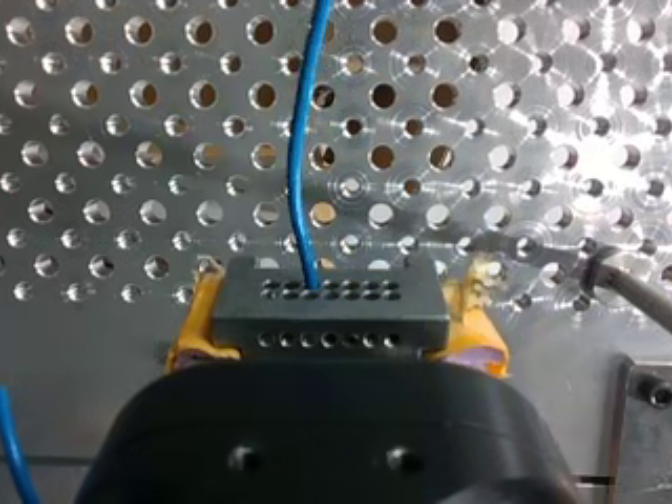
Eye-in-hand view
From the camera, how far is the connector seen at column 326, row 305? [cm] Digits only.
11.6
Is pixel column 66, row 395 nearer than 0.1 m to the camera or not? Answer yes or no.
no
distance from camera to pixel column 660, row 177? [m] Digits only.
0.212
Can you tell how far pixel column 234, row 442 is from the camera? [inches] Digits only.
2.9
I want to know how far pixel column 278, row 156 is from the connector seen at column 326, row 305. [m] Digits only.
0.109
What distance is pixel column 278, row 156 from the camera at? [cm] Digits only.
21.5
